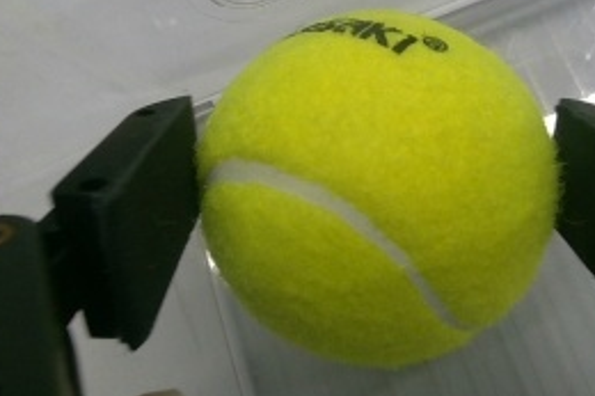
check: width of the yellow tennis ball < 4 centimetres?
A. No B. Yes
A.
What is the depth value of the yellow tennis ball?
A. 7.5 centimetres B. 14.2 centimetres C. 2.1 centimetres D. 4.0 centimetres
A.
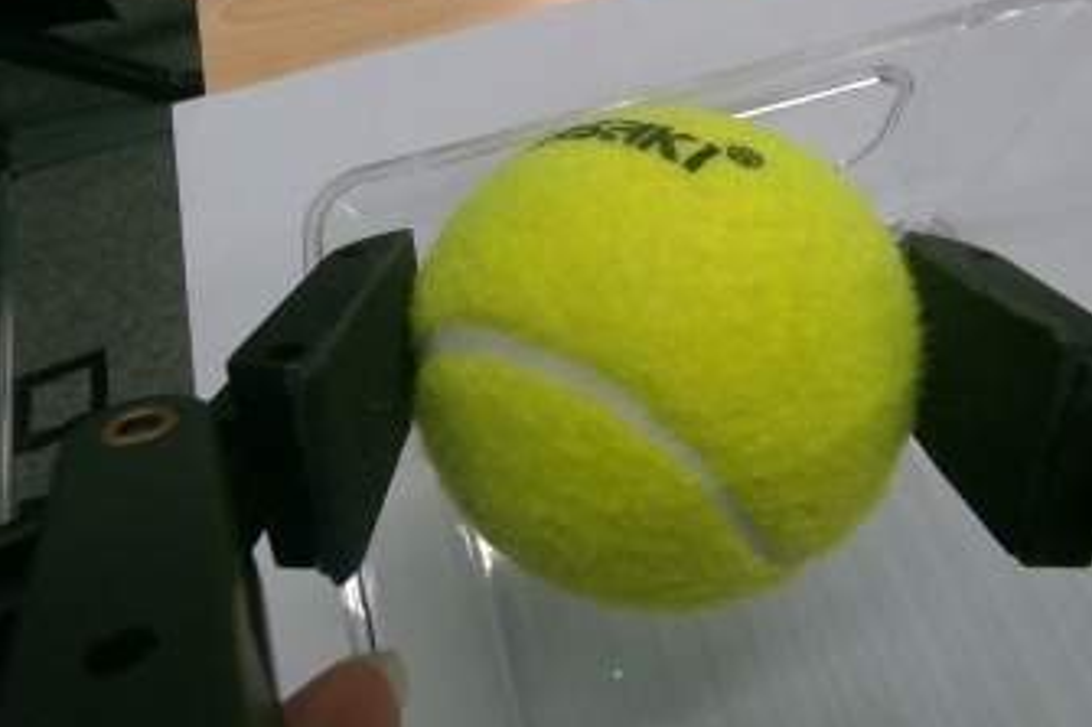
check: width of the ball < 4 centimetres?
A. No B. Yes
A.
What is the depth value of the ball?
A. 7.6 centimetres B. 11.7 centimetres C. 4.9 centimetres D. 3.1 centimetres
A.
